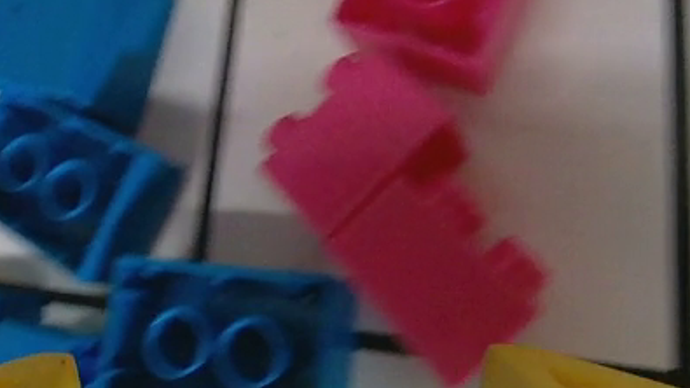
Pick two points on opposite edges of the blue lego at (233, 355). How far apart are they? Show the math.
Actual size ≈ 5.0 cm
Opposite edges: (103, 343), (348, 367)
Size in the image = √((348 − 103)² + (367 − 343)²) = 246 px
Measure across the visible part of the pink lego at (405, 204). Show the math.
Actual size ≈ 5.1 cm
Opposite edges: (325, 102), (510, 337)
Size in the image = √((510 − 325)² + (337 − 102)²) = 299 px
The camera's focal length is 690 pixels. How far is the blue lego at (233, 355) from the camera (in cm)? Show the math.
Distance = focal length × actual size / size in the image = 690 × 5.0 / 246 = 14.0 cm
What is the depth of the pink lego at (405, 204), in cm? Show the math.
Distance = focal length × actual size / size in the image = 690 × 5.1 / 299 = 11.8 cm
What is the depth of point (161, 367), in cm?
13.6
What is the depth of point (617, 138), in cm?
13.6
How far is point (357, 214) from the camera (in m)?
0.120
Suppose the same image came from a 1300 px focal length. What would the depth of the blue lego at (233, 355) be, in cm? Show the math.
Distance = focal length × actual size / size in the image = 1300 × 5.0 / 246 = 26.4 cm
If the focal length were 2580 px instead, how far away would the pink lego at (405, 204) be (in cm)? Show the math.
Distance = focal length × actual size / size in the image = 2580 × 5.1 / 299 = 44.0 cm
